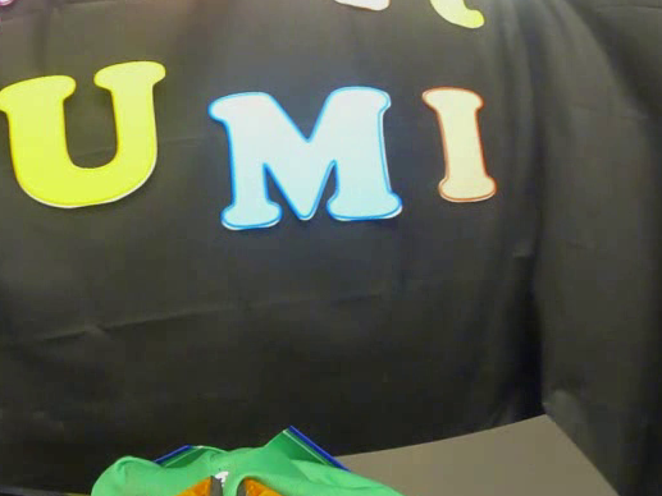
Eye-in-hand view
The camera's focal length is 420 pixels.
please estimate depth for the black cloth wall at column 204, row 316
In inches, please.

32.1

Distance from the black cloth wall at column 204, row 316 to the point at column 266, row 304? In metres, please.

0.134

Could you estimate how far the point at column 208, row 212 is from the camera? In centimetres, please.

79.6

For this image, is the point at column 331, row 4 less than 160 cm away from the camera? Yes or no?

Yes.

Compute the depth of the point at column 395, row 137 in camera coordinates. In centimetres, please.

88.0

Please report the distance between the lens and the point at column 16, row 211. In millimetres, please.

624

